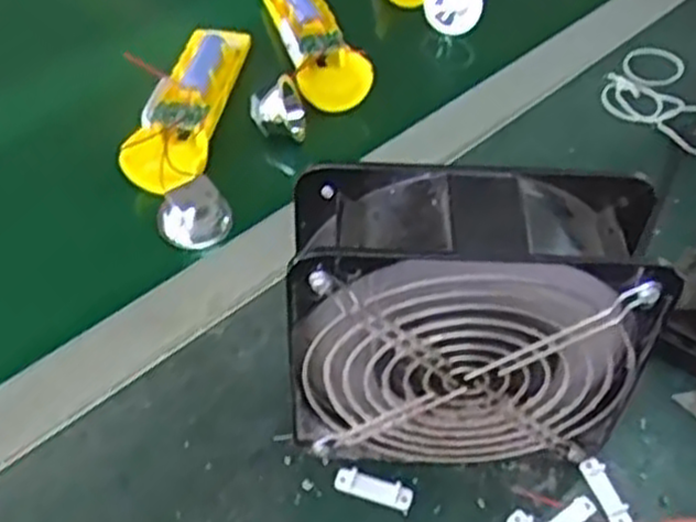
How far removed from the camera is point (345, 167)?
0.33 metres

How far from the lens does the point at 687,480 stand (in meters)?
0.41

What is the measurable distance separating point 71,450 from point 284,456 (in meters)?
0.10

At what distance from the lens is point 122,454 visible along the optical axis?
1.340 feet

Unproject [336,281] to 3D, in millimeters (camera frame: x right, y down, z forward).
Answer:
(-4, 7, 307)

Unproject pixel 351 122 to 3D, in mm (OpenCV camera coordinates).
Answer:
(3, -101, 612)

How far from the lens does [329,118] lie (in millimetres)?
601

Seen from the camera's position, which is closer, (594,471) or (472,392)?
(472,392)

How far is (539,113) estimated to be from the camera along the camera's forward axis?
62.6cm

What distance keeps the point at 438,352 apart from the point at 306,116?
0.30 metres

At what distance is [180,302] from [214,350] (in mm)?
43

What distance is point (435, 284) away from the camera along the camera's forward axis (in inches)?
11.97

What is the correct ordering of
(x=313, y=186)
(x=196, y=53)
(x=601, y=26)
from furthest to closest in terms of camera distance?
(x=601, y=26), (x=196, y=53), (x=313, y=186)

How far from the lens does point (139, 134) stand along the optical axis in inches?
21.13

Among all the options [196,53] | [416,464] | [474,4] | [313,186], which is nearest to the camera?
[313,186]

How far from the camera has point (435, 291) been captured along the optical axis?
307 mm

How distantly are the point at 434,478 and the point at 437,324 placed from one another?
11.4 cm

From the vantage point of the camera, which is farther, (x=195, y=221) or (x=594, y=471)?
(x=195, y=221)

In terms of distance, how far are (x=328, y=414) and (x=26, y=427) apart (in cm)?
15.9

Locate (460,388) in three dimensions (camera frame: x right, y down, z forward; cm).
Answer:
(4.8, 5.4, 35.5)

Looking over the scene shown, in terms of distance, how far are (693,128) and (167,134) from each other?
1.180 feet

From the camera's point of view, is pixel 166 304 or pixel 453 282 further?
pixel 166 304

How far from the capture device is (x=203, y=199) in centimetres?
49.9
